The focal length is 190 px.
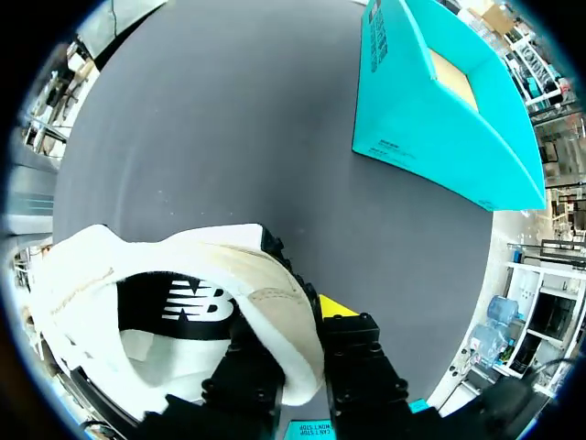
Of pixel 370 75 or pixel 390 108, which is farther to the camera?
pixel 370 75

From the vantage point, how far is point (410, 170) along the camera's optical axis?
0.682 feet

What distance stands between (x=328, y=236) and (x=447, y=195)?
0.631ft

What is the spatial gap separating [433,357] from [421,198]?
288 mm

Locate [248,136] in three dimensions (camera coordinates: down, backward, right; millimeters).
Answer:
(-100, -191, -64)

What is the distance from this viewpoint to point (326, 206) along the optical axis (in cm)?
20.3

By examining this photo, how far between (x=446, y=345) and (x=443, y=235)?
22.0 cm

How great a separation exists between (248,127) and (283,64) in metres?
0.114

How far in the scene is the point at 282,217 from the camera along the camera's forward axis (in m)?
0.198

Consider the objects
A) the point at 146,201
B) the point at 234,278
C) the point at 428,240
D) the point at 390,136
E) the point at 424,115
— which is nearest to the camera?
the point at 234,278

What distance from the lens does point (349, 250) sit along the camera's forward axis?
0.680 feet

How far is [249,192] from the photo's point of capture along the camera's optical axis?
193 millimetres

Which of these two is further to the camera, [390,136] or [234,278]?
[390,136]

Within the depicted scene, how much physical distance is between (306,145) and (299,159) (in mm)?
19

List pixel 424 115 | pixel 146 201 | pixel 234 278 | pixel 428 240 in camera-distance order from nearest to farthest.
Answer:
pixel 234 278 → pixel 424 115 → pixel 146 201 → pixel 428 240

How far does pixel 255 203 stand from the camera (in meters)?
0.194

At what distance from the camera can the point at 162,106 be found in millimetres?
174

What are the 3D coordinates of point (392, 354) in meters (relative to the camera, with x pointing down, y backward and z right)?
(0.192, -0.219, 0.129)

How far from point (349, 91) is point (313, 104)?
0.187 ft

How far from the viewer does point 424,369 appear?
9.09 inches

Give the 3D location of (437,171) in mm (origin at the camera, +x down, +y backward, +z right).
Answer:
(-65, -186, 158)

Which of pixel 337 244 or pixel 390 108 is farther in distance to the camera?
pixel 337 244

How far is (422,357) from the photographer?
0.749 ft
